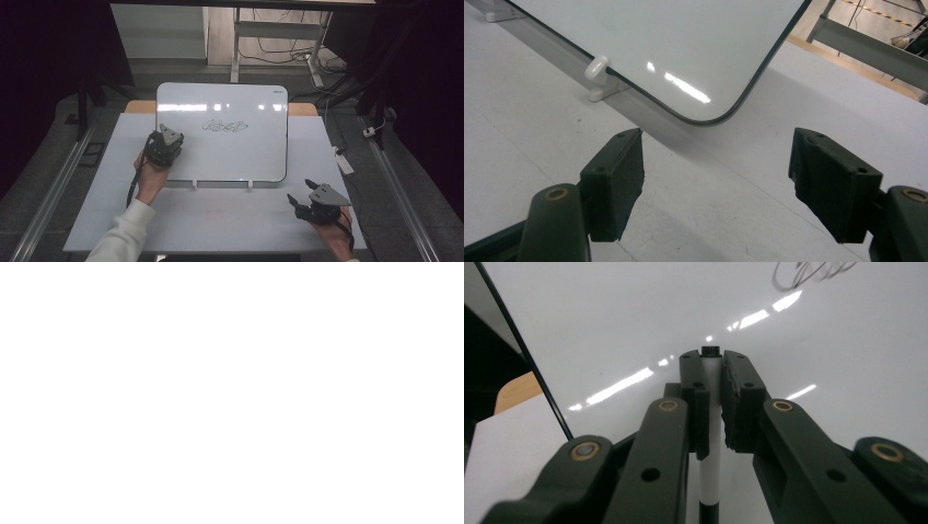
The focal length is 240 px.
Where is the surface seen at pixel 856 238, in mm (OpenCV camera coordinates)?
(49, 33, 71)

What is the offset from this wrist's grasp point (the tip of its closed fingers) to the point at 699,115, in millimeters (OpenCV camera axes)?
(-6, -18, 60)

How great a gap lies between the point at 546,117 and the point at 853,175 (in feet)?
0.667

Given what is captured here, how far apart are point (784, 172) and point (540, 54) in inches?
10.22

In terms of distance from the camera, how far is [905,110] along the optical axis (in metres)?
0.319

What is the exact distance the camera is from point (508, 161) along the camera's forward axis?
15.7cm

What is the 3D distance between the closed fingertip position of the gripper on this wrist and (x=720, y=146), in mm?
93

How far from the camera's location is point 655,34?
190 mm

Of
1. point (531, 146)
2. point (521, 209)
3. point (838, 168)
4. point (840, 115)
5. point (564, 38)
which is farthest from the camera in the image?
point (840, 115)

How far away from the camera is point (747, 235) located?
15.6 cm

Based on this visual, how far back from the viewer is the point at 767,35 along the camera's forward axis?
0.169 m

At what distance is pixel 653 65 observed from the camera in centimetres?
18.6

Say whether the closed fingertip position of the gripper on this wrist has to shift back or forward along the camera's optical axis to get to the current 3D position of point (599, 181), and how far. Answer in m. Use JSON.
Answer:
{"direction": "back", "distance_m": 0.046}

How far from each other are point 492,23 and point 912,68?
178.1 cm

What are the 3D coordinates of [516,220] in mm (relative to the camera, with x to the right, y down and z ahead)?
(-102, 51, 133)

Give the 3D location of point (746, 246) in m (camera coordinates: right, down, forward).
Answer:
(0.033, 0.074, 0.151)

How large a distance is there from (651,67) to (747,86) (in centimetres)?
7.6

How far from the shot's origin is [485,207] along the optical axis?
13.5 cm

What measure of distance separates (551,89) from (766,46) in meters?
0.183

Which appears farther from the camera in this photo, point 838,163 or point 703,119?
point 703,119

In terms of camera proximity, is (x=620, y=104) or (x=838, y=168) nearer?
(x=838, y=168)

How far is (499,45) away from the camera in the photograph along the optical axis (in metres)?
0.233

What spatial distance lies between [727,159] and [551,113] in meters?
0.147

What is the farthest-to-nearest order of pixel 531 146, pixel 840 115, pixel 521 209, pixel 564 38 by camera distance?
pixel 840 115 > pixel 564 38 > pixel 531 146 > pixel 521 209

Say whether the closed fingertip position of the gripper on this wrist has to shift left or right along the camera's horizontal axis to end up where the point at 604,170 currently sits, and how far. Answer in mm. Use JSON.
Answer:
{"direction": "left", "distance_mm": 35}

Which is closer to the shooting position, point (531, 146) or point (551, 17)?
point (531, 146)

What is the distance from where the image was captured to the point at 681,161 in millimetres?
185
